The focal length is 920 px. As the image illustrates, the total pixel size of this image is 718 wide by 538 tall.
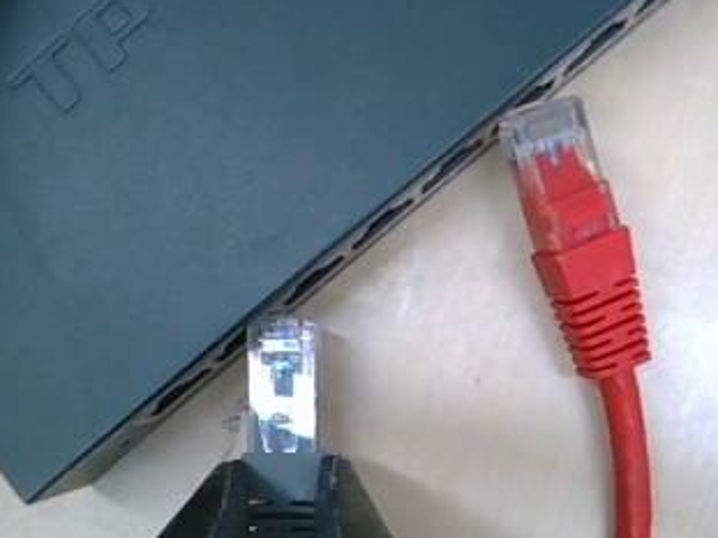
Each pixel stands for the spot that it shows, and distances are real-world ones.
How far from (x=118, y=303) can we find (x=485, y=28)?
0.069 meters

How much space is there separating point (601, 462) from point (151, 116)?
0.093 meters

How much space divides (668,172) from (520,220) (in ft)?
0.084

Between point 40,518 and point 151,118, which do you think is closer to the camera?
point 151,118

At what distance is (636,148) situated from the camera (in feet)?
0.524

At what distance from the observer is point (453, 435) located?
0.519 ft

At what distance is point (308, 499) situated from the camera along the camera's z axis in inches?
5.53

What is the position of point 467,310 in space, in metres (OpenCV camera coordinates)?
(0.019, 0.007, 0.160)

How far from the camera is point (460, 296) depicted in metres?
0.161

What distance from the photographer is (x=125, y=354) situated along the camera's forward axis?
0.141 m

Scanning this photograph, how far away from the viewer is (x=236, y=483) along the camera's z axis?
0.129 meters

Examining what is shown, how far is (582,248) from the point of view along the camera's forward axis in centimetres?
14.1

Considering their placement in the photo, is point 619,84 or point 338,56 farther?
point 619,84

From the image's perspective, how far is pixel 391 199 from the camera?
13.8cm

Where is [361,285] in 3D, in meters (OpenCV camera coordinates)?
(0.000, 0.003, 0.163)

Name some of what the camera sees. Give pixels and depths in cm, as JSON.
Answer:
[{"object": "red plug", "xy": [573, 232], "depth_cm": 14.1}]

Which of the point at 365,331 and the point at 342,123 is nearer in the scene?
the point at 342,123
